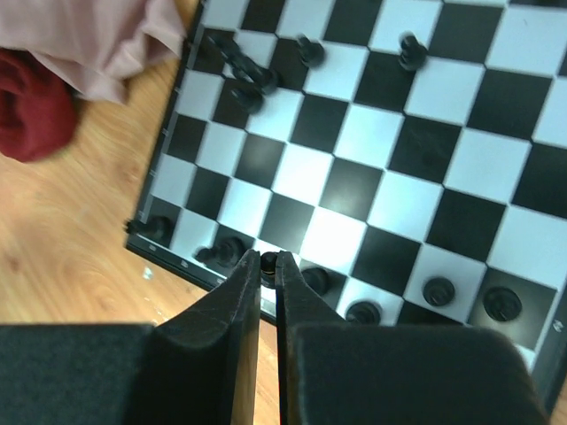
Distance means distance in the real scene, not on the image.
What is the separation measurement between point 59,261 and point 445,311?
0.33 metres

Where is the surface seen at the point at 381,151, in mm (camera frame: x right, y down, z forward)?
(55, -34, 213)

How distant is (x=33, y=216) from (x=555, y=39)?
42.6 centimetres

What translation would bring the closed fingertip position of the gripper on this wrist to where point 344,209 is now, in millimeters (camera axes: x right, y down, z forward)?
(40, -20, 71)

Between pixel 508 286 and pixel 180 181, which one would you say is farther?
pixel 180 181

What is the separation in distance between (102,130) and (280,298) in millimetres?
300

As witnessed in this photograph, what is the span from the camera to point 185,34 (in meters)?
0.29

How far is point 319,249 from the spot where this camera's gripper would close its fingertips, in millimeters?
81

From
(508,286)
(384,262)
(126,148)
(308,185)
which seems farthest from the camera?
(126,148)

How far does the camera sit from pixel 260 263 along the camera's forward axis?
128 mm

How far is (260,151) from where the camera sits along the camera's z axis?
0.25m

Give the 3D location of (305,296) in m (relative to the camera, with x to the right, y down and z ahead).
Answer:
(0.006, 0.021, 0.097)

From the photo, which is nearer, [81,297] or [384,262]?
[384,262]

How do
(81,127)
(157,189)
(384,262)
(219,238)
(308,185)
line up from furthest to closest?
1. (81,127)
2. (157,189)
3. (219,238)
4. (308,185)
5. (384,262)

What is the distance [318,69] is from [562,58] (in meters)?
0.12

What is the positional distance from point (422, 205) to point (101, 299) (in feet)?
0.88

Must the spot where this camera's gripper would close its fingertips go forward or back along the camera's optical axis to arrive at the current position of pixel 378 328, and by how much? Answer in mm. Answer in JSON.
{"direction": "back", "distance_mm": 115}

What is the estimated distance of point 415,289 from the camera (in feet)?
0.66

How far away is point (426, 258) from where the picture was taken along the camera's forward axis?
200mm

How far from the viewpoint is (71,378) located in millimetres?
31

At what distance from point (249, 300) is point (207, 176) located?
0.590 feet

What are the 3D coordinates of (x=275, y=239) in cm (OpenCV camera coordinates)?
(-0.5, 1.7, 23.8)

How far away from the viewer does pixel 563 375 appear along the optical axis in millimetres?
174

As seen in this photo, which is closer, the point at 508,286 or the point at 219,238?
the point at 508,286

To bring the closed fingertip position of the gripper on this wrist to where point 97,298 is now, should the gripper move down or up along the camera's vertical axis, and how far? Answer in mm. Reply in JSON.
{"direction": "down", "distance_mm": 55}

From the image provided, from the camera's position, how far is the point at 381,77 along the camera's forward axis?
0.22 m

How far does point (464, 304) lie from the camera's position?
191 millimetres
